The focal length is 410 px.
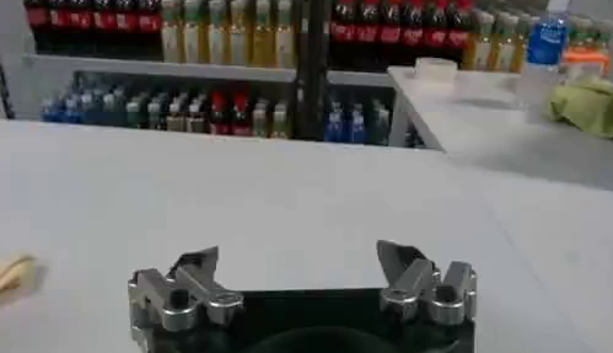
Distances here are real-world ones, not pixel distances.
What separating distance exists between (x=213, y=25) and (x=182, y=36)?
10.5cm

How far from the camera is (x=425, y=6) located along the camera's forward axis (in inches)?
48.90

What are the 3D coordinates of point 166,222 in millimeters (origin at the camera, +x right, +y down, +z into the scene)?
(-136, 44, 391)

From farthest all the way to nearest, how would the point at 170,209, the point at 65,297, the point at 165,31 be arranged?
1. the point at 165,31
2. the point at 170,209
3. the point at 65,297

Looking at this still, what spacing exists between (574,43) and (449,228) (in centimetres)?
117.6

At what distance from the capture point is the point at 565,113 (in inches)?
29.10

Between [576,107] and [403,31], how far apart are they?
2.115 feet

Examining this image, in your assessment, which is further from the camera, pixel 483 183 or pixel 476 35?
pixel 476 35

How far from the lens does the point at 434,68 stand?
0.996m

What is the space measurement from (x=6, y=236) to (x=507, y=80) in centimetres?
108.8

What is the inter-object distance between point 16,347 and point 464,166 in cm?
52.1

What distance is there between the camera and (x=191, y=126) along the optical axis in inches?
52.78

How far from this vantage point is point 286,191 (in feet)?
1.515

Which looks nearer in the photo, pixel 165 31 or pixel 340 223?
pixel 340 223

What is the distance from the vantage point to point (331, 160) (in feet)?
1.784

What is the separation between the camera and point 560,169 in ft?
1.889

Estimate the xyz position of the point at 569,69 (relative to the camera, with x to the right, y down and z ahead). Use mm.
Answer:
(569, -232, 895)

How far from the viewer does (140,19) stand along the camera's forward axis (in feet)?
4.033

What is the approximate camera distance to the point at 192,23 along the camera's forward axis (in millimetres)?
1239

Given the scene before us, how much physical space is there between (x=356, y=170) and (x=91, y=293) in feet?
1.097

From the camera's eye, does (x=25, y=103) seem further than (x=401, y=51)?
Yes

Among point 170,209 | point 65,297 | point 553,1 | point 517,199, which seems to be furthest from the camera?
point 553,1

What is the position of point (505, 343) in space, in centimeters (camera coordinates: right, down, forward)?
(14.0, 11.7, 29.3)
